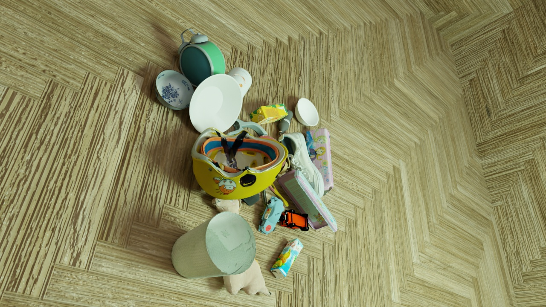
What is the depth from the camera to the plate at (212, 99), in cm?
107.8
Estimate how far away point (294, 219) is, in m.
1.153
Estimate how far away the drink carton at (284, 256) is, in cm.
110.7
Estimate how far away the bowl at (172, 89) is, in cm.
103.1
